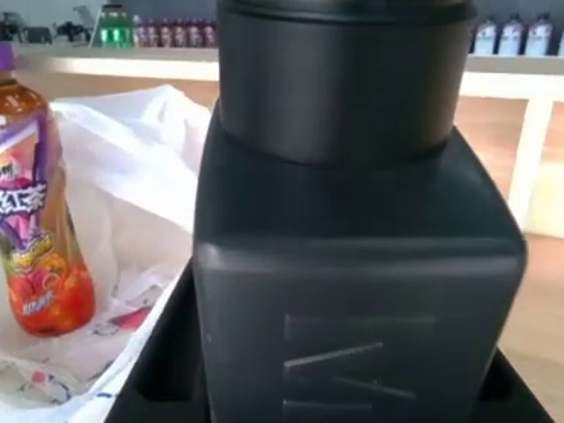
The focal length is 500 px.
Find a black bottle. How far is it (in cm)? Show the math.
Position in the image: (359, 250)
Edge pixels: (195, 239), (522, 239)
Apparent size = 522 - 195 = 327 px
Physical size ≈ 3.4 cm
Distance from the camera = focal length * physical size / apparent size = 500 * 3.4 / 327 = 5.2 cm
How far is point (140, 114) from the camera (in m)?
0.428
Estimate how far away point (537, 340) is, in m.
0.373
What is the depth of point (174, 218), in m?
0.404
